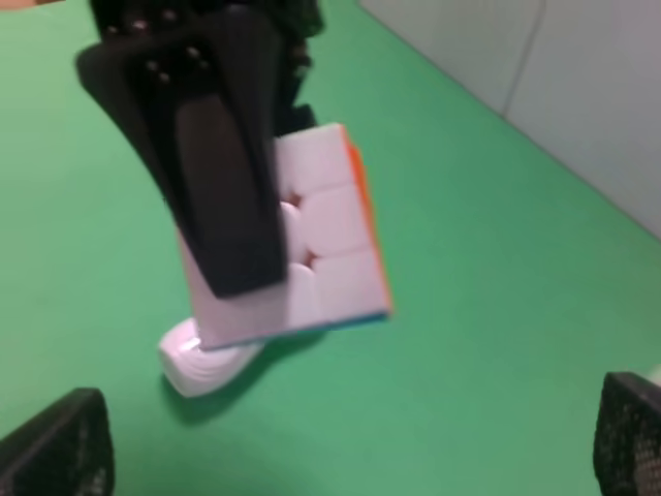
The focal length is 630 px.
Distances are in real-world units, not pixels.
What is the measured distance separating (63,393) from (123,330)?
55 millimetres

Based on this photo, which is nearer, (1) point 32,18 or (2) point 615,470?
(2) point 615,470

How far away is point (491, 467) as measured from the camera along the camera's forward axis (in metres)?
0.394

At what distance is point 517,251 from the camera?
525mm

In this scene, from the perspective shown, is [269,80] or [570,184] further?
[570,184]

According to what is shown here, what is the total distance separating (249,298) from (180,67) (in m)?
0.064

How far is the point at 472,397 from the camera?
426mm

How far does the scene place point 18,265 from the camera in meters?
0.447

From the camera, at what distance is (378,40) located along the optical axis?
28.26 inches

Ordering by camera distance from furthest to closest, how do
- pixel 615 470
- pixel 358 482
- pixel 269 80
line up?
pixel 358 482, pixel 269 80, pixel 615 470

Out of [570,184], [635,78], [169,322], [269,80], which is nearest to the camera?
[269,80]

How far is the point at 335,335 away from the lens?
1.457ft

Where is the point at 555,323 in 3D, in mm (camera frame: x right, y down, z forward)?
(168, 56, 478)

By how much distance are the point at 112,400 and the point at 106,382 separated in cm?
1.3

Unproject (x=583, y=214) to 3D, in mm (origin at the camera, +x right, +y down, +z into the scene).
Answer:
(224, -31, 567)

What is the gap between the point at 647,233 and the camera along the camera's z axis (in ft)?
1.839

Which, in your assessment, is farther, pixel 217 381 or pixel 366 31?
pixel 366 31

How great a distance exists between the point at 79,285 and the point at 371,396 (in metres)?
0.216

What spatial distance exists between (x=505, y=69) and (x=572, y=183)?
132mm

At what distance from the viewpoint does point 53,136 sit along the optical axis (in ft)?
1.766

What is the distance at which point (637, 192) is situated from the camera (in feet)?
1.823

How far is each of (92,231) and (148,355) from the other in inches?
4.71

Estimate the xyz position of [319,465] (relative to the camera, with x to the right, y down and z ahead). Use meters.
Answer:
(-0.008, 0.130, 0.379)
